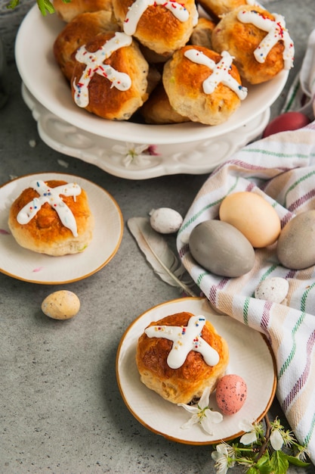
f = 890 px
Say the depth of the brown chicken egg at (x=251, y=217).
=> 740 millimeters
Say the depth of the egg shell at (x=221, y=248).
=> 723 millimeters
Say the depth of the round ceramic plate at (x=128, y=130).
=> 759 millimeters
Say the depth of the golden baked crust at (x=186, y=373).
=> 658 millimeters
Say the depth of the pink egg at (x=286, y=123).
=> 834 millimeters
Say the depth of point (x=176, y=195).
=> 815 millimeters
